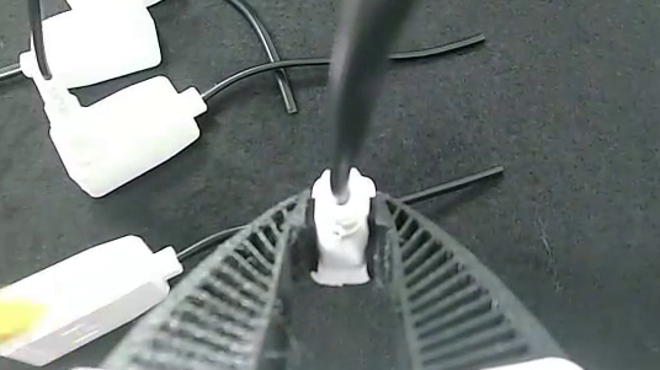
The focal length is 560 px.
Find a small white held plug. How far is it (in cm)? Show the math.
Pixel: (340, 240)
Edge pixels: (315, 226), (367, 226)
Apparent size = 367 - 315 = 52 px
Actual size ~ 1.1 cm
Distance from the camera = focal length * actual size / apparent size = 560 * 1.1 / 52 = 11.8 cm
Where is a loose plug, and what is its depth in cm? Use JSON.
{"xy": [79, 300], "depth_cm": 17.4}
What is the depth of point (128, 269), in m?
0.181
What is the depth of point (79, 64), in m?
0.234
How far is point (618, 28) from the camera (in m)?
0.261
